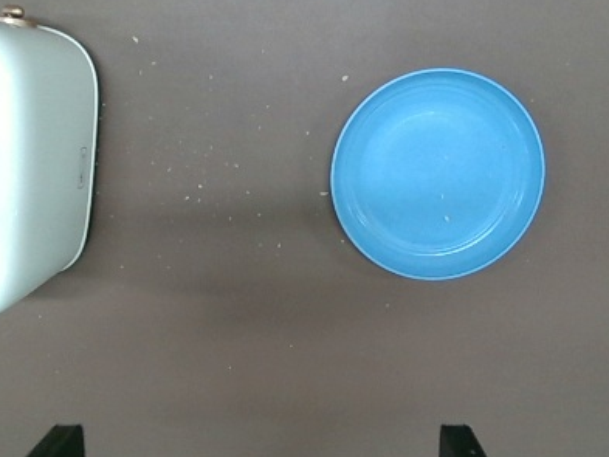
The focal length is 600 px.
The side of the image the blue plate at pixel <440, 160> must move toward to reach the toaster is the left.
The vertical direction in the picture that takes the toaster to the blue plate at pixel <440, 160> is down.
